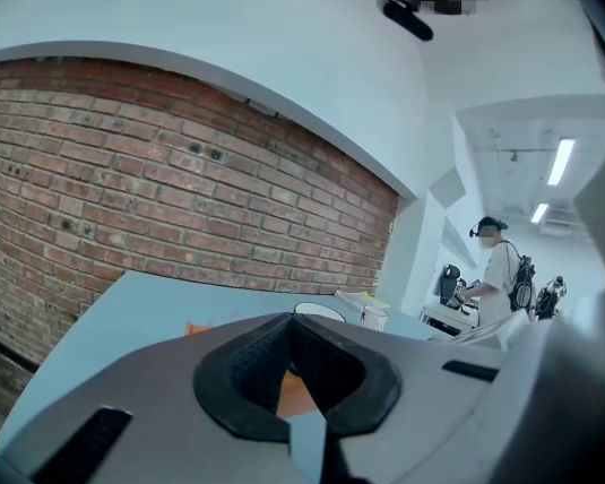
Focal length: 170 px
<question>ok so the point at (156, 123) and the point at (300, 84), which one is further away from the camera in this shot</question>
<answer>The point at (300, 84).</answer>
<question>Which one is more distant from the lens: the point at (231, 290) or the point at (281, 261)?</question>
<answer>The point at (281, 261).</answer>
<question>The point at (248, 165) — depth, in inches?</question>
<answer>21.1 inches.</answer>
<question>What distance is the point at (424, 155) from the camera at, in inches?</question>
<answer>35.4 inches.</answer>
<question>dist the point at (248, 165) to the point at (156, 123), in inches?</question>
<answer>13.3 inches.</answer>
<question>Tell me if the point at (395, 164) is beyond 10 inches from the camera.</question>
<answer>Yes.</answer>
